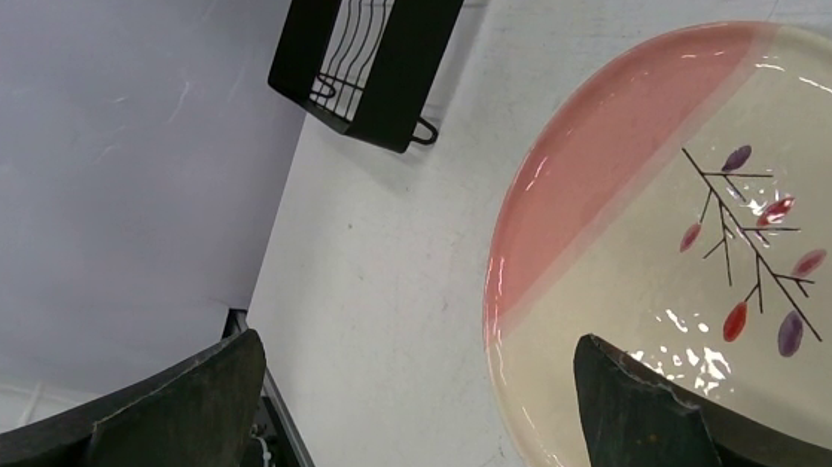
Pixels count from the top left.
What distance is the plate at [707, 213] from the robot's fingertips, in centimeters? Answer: 13.9
